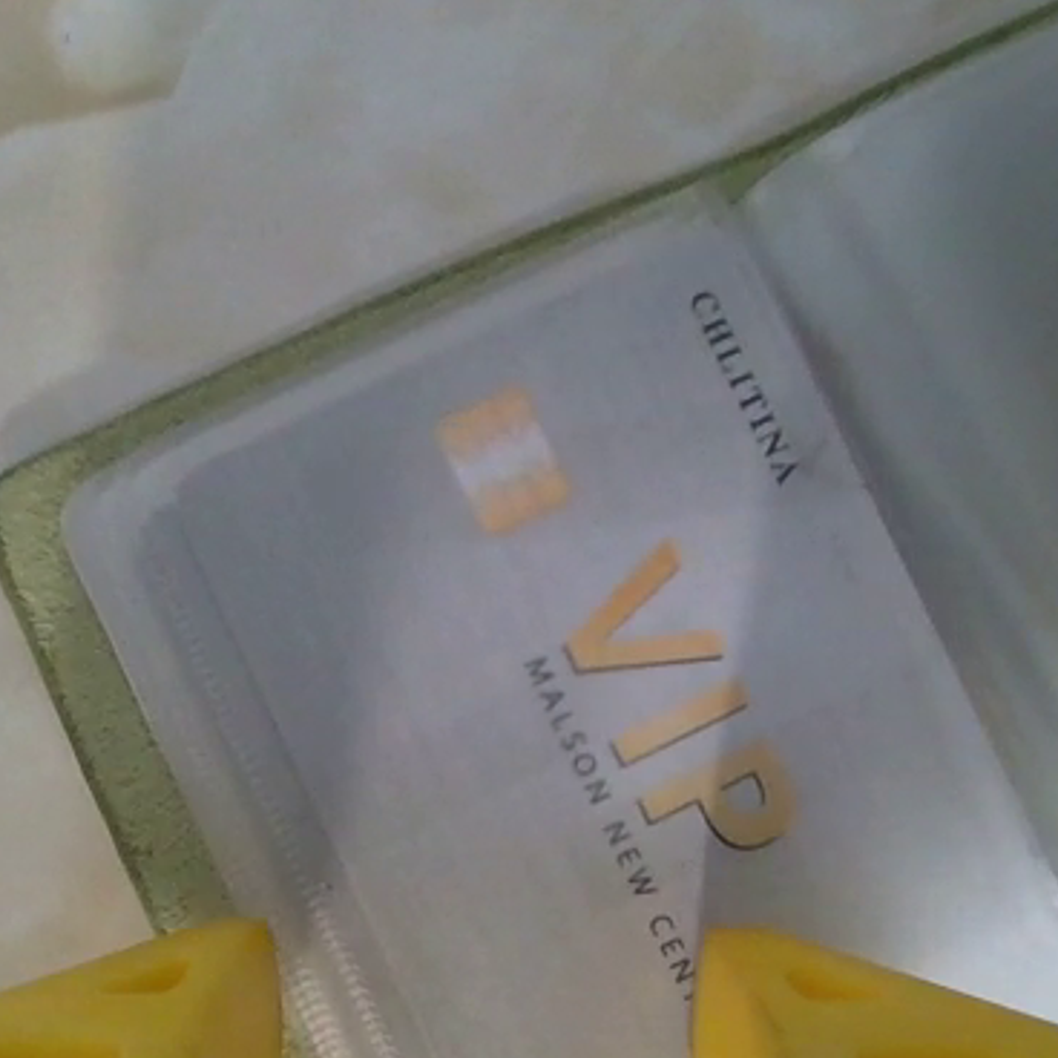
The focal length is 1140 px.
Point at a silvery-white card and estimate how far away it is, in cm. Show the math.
Location: (544, 605)
Edge pixels: (326, 898), (923, 614)
Span in the image = sqrt((923 - 326)**2 + (898 - 614)**2) = 661 px
True span ~ 6.1 cm
Distance = focal length * true span / span in the image = 1140 * 6.1 / 661 = 10.5 cm
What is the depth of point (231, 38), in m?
0.113
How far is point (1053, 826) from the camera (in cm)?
10.5
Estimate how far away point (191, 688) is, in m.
0.103
